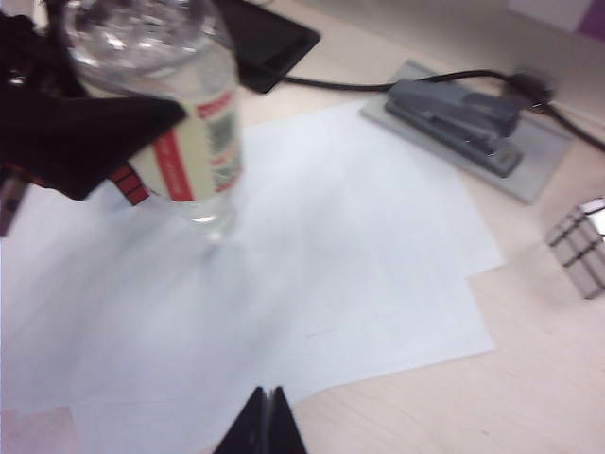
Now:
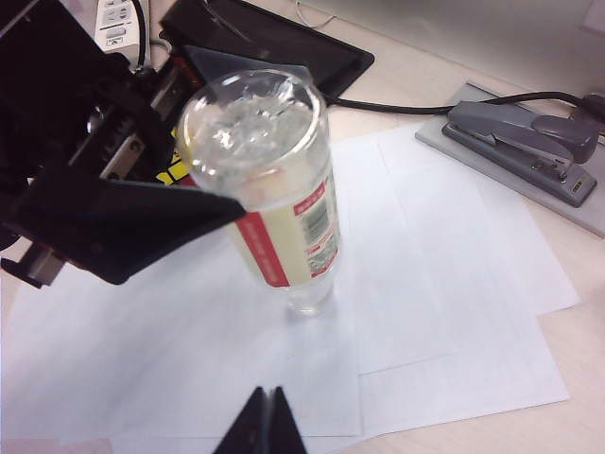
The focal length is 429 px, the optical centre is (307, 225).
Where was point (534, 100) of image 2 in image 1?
[467, 78]
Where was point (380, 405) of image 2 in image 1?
[326, 363]
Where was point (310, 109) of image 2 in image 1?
moved
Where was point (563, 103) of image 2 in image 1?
[495, 81]
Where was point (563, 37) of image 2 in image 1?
[493, 17]
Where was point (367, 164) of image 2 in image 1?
[313, 140]
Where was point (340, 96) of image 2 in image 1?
[288, 73]
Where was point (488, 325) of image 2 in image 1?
[423, 287]
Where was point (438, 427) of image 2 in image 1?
[378, 380]
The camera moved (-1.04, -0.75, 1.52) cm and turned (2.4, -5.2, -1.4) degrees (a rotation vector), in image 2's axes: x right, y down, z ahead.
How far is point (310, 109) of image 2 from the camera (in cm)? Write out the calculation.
In image 1: it moved, so can't triangulate
Depth ~ 17.5 cm
